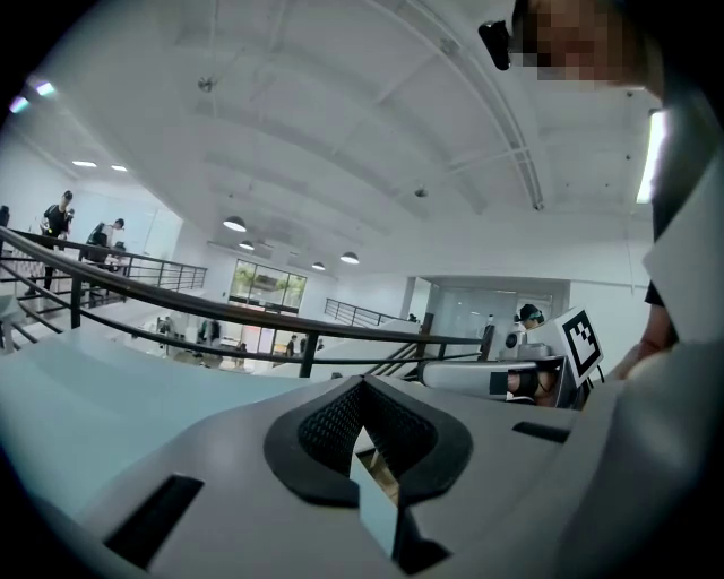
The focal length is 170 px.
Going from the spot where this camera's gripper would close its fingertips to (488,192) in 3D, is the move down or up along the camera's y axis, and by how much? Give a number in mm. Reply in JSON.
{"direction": "up", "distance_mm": 1938}

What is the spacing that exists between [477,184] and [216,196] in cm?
753.7

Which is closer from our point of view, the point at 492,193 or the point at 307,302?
the point at 492,193

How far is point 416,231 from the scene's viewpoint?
4.616 meters

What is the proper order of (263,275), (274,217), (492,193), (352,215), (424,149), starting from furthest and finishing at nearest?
(263,275)
(274,217)
(352,215)
(492,193)
(424,149)

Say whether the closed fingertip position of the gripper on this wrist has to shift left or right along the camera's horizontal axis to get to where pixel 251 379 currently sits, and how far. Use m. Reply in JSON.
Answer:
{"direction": "left", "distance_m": 0.503}

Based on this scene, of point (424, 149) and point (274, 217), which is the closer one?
point (424, 149)

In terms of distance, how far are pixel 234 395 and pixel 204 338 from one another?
28.185 ft

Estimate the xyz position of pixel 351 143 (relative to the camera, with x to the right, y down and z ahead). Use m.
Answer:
(-0.175, -2.631, 2.493)

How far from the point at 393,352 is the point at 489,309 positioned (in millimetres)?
3307

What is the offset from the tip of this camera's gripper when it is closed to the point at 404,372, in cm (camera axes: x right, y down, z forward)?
(92.6, 172.9, 331.0)

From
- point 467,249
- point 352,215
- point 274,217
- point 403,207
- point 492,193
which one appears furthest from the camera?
point 274,217

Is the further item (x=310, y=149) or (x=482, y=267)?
(x=482, y=267)

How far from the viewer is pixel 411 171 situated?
283.5cm

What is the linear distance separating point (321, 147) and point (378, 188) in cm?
146.0

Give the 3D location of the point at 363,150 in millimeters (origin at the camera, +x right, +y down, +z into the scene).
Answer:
(48, -2565, 2633)

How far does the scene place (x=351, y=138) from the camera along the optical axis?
2.380 metres

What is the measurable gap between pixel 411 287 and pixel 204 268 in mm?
8092

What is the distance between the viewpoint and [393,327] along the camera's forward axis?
11.789ft

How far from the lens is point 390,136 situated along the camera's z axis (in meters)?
2.127

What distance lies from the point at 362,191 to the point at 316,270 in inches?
152.93

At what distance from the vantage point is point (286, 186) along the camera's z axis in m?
3.818

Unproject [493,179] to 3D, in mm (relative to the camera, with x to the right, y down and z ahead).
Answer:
(2308, -1936, 2218)

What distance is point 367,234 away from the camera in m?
5.916

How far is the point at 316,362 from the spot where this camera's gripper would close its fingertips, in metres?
0.973

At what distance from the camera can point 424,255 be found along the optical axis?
4.285 metres

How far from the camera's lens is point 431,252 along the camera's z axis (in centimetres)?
411.7
